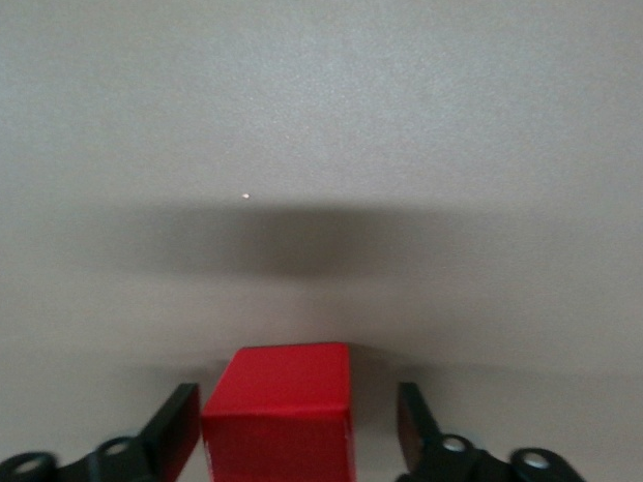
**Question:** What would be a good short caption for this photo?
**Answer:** Red block between black gripper fingers

**Question:** Point x=578, y=35 or point x=23, y=281: which one is farther away from the camera?
**Answer:** Point x=23, y=281 is further away.

**Question:** Would you say point x=335, y=271 lies more than 7 cm from where the camera is? Answer yes or no.
**Answer:** Yes.

**Question:** Let me know the depth of the red block at x=279, y=408.
**Answer:** 13.1 cm, roughly.

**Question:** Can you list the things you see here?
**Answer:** A red block, two black gripper fingers, a pale surface

**Question:** How far off is point x=555, y=119 from whoever took this picture?
**Answer:** Looks like 15.4 cm.

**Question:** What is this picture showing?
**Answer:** A red block sits between the two black fingers of a gripper, over a plain greyish surface with soft shadows.

